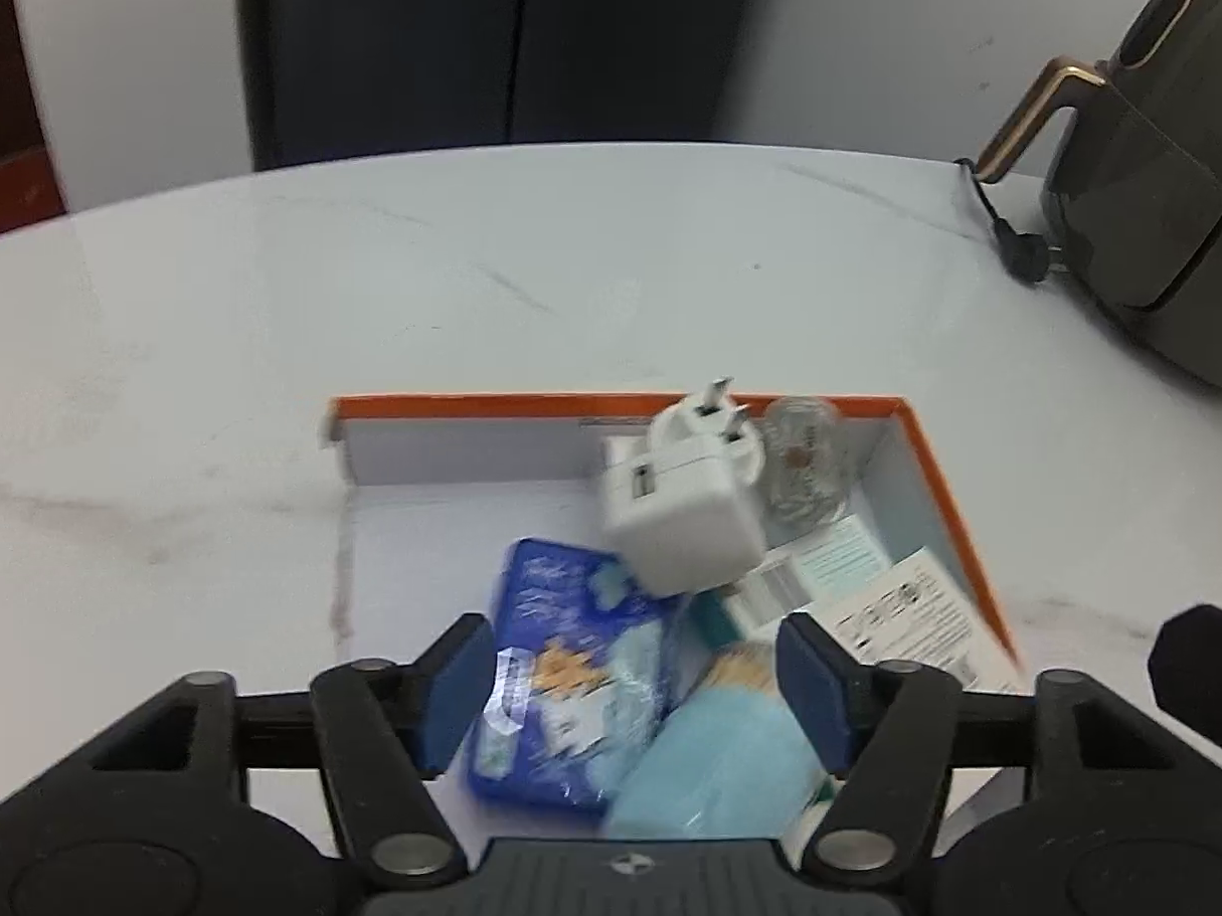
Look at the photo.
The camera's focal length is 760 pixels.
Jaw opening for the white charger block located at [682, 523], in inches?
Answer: 1.8 inches
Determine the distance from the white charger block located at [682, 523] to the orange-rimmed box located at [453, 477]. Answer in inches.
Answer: 4.5 inches
